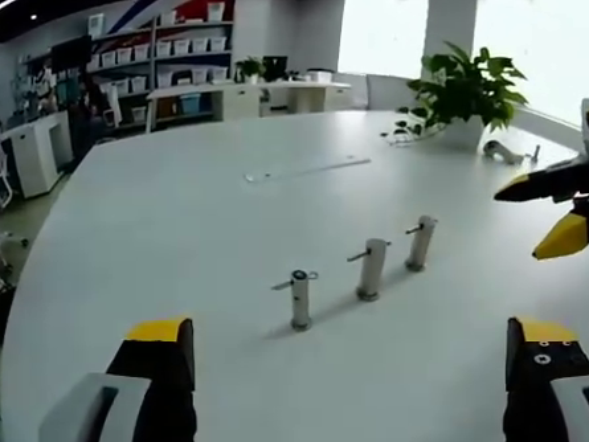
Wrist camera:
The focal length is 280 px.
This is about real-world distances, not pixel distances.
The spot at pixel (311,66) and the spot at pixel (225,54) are 5.5 ft apart.
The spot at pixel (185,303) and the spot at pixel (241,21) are 18.9 ft apart.
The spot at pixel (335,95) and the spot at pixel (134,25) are 13.7 ft apart.
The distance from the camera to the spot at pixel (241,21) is 14.4 ft.
